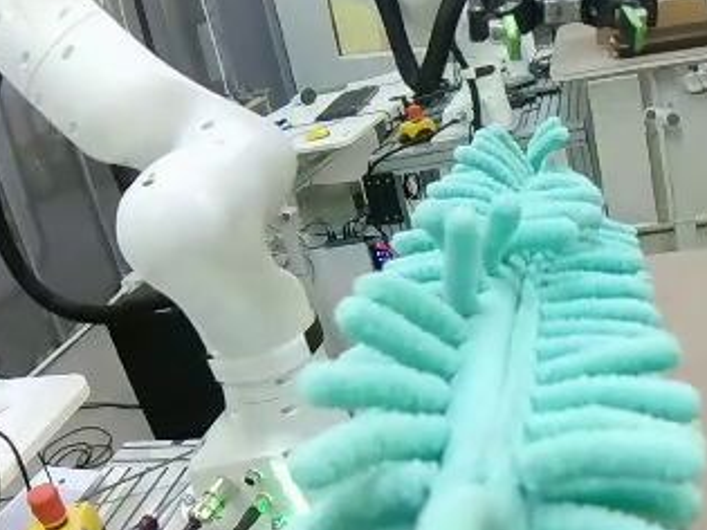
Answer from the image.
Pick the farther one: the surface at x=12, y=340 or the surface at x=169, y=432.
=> The surface at x=12, y=340.
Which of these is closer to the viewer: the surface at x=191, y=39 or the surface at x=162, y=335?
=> The surface at x=162, y=335.
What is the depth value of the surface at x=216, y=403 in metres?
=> About 2.4 m.
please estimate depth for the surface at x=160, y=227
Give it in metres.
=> About 0.7 m.
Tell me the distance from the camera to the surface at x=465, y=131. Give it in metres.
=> About 2.2 m.
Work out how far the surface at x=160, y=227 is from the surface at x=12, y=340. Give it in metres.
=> About 3.2 m.
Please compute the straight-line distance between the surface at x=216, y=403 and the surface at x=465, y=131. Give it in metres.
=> About 1.1 m.
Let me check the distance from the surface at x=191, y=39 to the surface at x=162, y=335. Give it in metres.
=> About 3.0 m.
